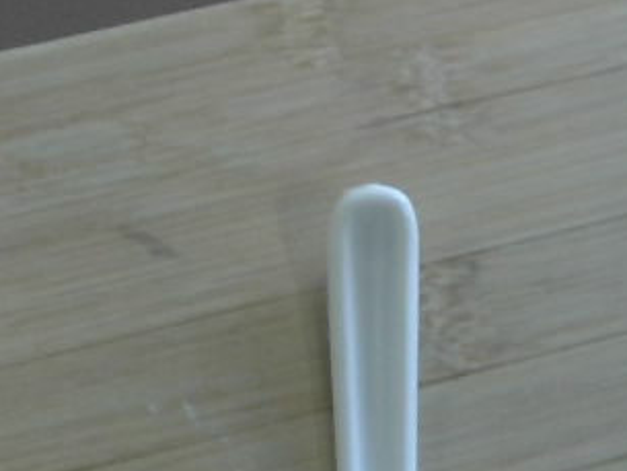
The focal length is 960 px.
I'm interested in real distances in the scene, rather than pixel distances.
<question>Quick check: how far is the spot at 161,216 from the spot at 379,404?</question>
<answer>4.8 cm</answer>
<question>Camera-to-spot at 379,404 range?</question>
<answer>15.6 cm</answer>
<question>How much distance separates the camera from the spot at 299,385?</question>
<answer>16.1 cm</answer>
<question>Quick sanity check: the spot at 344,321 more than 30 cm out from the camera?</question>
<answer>No</answer>
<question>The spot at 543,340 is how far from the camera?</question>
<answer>16.5 cm</answer>
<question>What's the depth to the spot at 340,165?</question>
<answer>16.8 cm</answer>
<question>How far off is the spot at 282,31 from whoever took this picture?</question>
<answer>17.4 cm</answer>
